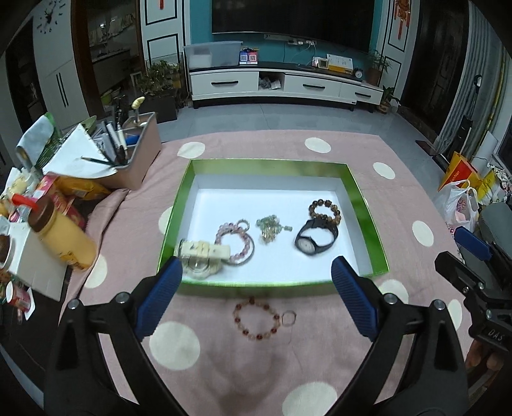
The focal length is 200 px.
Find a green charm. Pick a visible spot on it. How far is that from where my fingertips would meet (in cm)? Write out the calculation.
Where the fingertips would meet: at (255, 254), depth ~ 13.1 cm
Green charm: at (270, 227), depth ~ 30.5 cm
Ahead = object depth - fingertip depth = 30.5 - 13.1 = 17.4 cm
Right of the fingertips ~ 2.3 cm
Down from the fingertips ~ 0.3 cm
Distance = sqrt(ahead**2 + right**2 + down**2) = sqrt(17.4**2 + 2.3**2 + 0.3**2) = 17.6 cm
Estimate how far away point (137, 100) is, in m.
0.274
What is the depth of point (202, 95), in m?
1.538
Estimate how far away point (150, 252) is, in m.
0.276
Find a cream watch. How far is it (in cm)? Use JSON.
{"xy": [204, 256], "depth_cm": 22.0}
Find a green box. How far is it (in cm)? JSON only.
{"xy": [279, 286], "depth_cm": 18.8}
